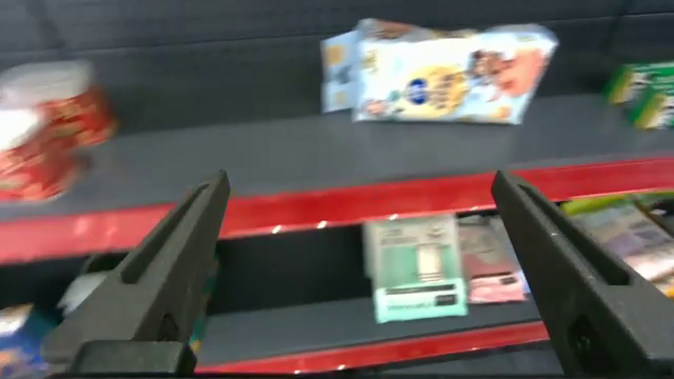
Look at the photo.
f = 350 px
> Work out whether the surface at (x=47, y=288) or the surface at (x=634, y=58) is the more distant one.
the surface at (x=47, y=288)
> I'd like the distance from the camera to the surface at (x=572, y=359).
0.086 meters
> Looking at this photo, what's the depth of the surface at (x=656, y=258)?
0.711 meters
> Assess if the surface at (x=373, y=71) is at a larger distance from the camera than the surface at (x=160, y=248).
yes
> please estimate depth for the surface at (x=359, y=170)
0.379 meters
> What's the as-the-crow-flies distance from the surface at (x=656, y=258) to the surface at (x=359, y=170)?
0.729 meters
